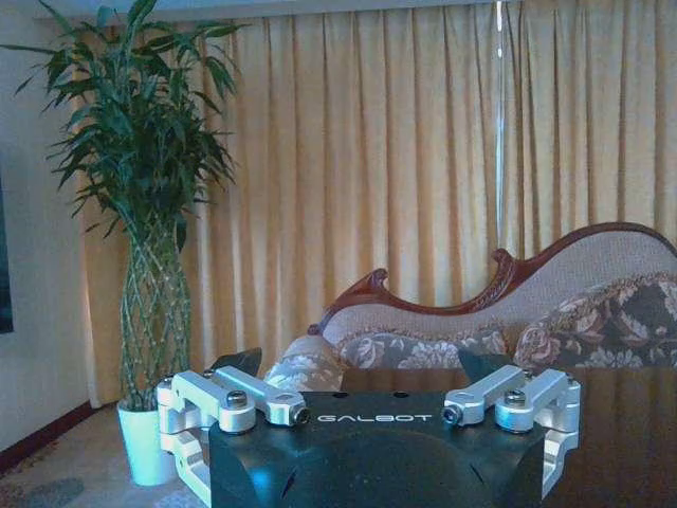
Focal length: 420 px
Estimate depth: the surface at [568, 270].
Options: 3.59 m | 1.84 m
1.84 m
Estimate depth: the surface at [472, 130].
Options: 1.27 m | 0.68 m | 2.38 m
2.38 m
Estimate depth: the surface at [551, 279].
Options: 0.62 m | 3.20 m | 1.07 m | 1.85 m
1.85 m
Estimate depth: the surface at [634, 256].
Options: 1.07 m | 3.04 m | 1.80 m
1.80 m
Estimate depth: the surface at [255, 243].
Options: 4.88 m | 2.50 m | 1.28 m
2.50 m
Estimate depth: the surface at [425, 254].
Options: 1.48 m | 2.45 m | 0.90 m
2.45 m
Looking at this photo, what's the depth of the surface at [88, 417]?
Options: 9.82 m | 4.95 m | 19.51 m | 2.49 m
2.49 m
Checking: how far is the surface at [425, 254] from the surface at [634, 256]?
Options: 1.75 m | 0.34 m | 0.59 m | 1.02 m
1.02 m
